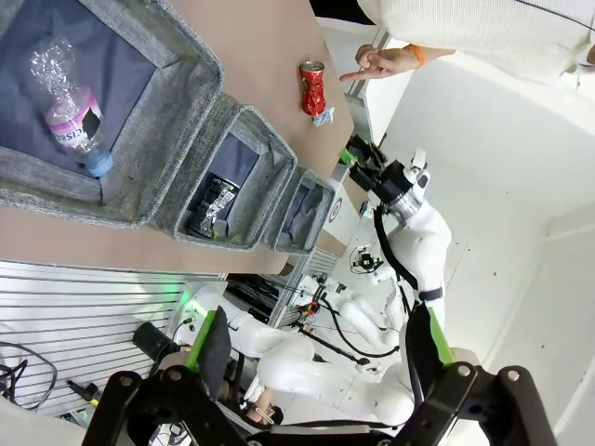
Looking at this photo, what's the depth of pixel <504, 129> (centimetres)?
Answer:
231.7 centimetres
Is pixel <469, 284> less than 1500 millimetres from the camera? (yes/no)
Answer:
no
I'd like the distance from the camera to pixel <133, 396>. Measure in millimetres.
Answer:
84 millimetres
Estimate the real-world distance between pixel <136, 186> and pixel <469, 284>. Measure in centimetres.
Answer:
357.2 centimetres
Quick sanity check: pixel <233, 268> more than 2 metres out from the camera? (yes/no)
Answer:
no
